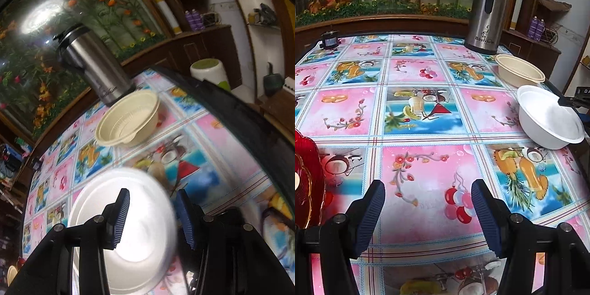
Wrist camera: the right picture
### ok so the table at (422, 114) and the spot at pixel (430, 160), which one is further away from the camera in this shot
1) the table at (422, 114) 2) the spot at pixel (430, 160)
1) the table at (422, 114)

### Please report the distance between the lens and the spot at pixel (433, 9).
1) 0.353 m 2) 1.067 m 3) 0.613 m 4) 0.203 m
2) 1.067 m

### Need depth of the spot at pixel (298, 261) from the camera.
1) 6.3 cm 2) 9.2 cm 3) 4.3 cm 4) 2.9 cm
3) 4.3 cm

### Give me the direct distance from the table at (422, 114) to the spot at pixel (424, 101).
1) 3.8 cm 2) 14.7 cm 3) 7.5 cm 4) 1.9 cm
1) 3.8 cm

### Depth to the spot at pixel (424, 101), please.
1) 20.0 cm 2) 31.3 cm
2) 31.3 cm

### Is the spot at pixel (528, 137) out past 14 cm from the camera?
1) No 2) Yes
2) Yes

